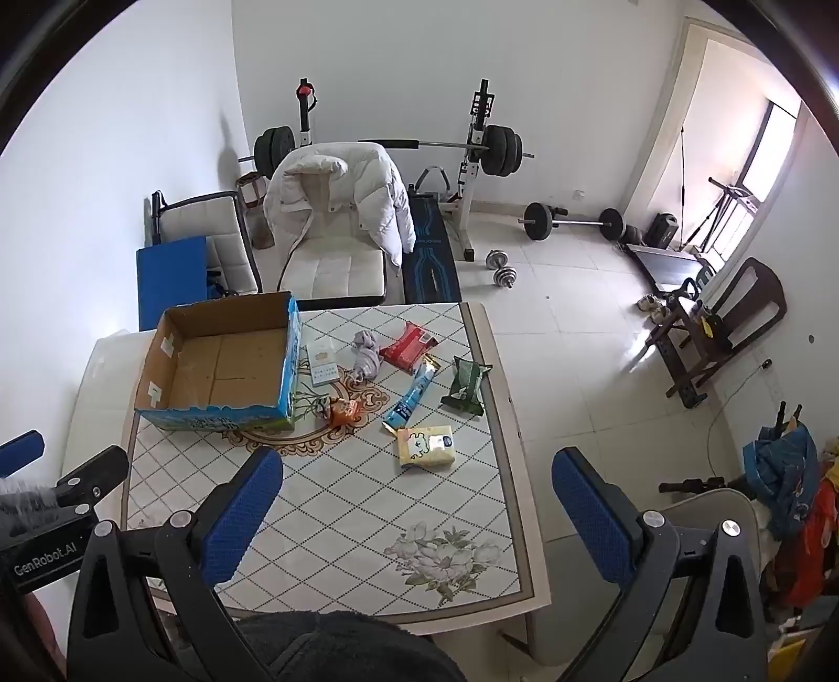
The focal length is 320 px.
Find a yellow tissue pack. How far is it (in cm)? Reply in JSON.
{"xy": [423, 446], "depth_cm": 53.5}
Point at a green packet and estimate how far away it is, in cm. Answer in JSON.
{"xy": [461, 396], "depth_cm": 59.9}
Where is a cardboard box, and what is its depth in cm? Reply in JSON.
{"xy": [219, 368], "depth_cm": 62.5}
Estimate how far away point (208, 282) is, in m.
1.042
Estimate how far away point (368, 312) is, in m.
0.743
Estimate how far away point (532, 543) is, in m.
0.487
